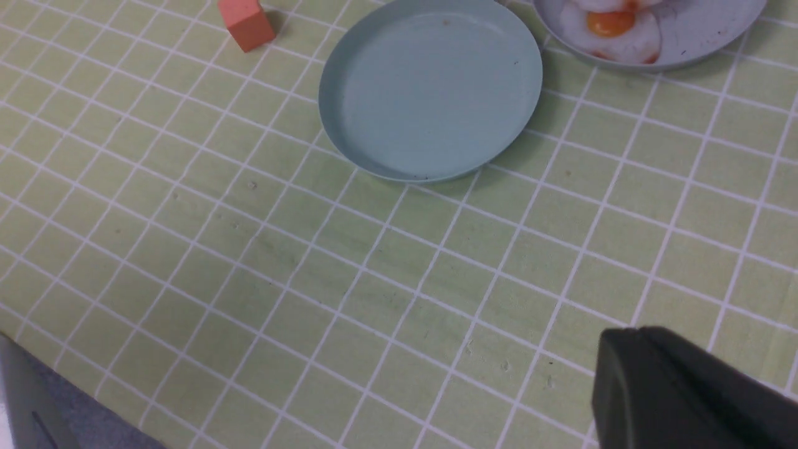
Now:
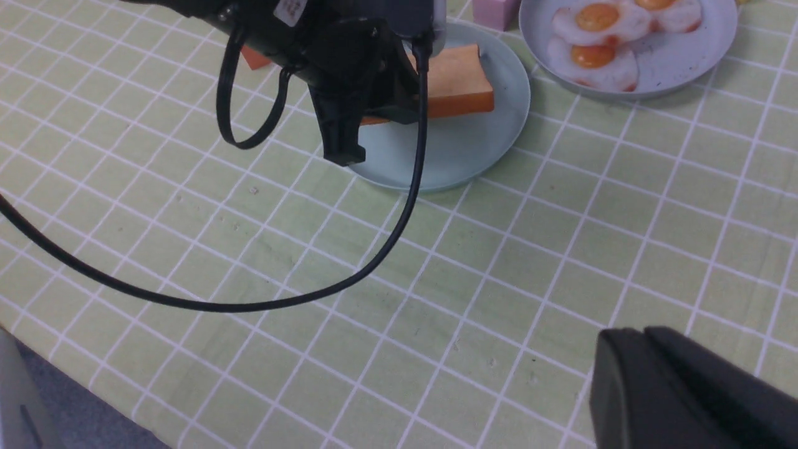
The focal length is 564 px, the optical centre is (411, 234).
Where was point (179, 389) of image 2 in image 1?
[185, 398]
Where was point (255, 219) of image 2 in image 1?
[254, 216]
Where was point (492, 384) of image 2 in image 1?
[507, 389]
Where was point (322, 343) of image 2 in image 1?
[329, 348]
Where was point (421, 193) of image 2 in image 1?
[428, 184]
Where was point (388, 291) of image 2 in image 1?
[395, 291]
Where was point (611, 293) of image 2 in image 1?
[634, 288]
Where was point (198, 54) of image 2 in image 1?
[188, 37]
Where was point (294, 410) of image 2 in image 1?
[302, 419]
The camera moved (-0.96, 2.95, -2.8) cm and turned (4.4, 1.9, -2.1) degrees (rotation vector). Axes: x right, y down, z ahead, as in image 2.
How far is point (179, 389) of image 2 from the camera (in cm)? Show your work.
Match in image 1: (185, 398)
Lens distortion: small
Corrected for the turn = (185, 398) rotated by (-4.4, -1.9, 2.1) degrees = (150, 440)
Disparity in y = 440 - 389 = 51 px
Pixels from centre = 440 - 234 = 206 px
Depth = (focal length * move down - pixels from centre * move ahead) / disparity = (564 * 2.95 - 206 * (-2.8)) / 51 = (1663.8 - (-576.8)) / 51 = 2240.6 / 51 = 43.9 cm
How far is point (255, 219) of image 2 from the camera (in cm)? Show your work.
Match in image 1: (254, 216)
Lens distortion: small
Corrected for the turn = (254, 216) rotated by (-4.4, -1.9, 2.1) degrees = (234, 253)
Disparity in y = 253 - 219 = 34 px
Pixels from centre = 253 - 234 = 19 px
Depth = (focal length * move down - pixels from centre * move ahead) / disparity = (564 * 2.95 - 19 * (-2.8)) / 34 = (1663.8 - (-53.2)) / 34 = 1717 / 34 = 50.5 cm
